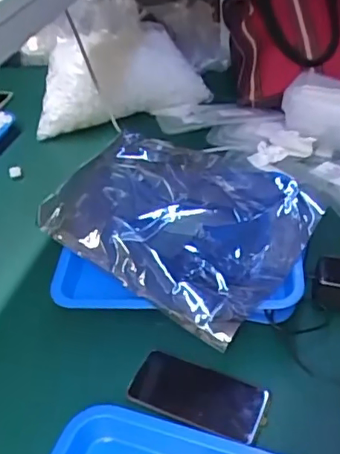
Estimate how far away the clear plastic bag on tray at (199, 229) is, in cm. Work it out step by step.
Edge pixels: (97, 155), (281, 283)
True size: about 30.5 cm
Apparent size = sqrt((281 - 97)^2 + (283 - 155)^2) = 224 px
Focal length: about 530 px
Distance from the camera = focal length * true size / apparent size = 530 * 30.5 / 224 = 72.2 cm
